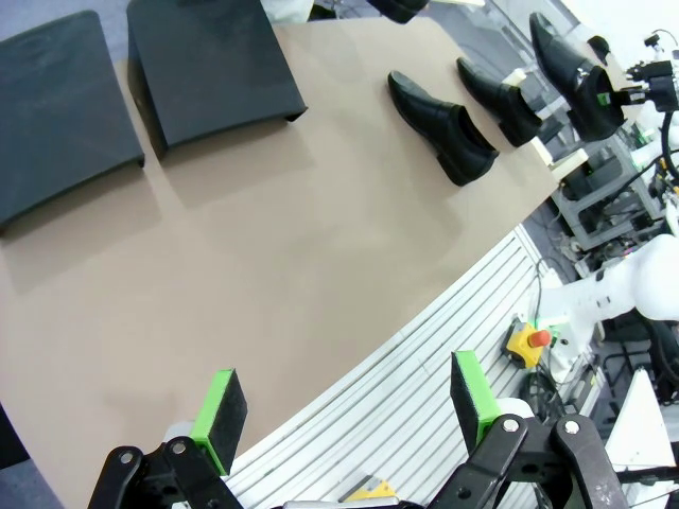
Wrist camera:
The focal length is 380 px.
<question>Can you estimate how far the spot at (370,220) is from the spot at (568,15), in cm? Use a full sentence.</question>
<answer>A straight line from the spot at (568,15) to the spot at (370,220) would be 392.8 cm long.</answer>
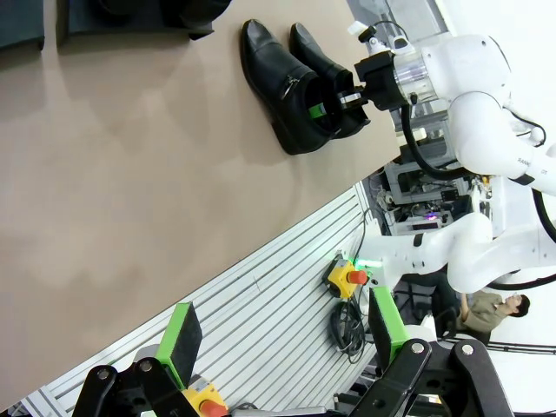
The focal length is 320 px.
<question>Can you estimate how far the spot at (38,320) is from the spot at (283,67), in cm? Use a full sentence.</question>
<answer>A straight line from the spot at (283,67) to the spot at (38,320) would be 52.0 cm long.</answer>
